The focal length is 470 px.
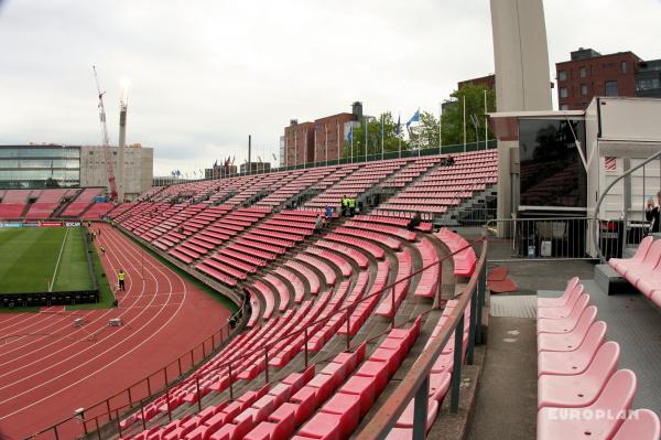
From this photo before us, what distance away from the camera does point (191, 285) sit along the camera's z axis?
95.5 ft

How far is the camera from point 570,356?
3.65 meters

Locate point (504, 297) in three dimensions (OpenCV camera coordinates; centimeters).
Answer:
(262, 117, 715)

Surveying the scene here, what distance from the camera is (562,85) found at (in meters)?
56.4

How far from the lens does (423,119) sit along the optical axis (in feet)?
211

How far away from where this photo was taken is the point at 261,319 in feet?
57.5

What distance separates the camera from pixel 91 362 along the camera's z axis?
55.2ft

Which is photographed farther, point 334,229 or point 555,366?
point 334,229

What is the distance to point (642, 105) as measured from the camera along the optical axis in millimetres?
9453

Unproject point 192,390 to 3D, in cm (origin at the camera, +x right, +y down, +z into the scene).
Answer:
(-330, 407, 1129)

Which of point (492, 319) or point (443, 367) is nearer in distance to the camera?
point (443, 367)

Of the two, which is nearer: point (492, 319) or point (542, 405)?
point (542, 405)

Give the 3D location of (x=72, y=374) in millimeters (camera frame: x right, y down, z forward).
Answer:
(-8616, 5144, 15781)

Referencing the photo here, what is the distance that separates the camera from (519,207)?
11.1m

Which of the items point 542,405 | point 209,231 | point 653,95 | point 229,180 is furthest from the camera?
point 229,180

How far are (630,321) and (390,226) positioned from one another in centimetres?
1758

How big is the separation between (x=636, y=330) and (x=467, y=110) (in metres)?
58.3

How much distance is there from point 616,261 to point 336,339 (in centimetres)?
569

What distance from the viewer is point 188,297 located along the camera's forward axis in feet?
85.9

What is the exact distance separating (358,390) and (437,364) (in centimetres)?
107

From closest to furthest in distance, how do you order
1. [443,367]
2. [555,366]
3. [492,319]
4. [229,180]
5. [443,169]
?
[555,366]
[443,367]
[492,319]
[443,169]
[229,180]

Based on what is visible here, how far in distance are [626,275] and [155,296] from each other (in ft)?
83.8

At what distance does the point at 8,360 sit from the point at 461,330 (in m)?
18.9
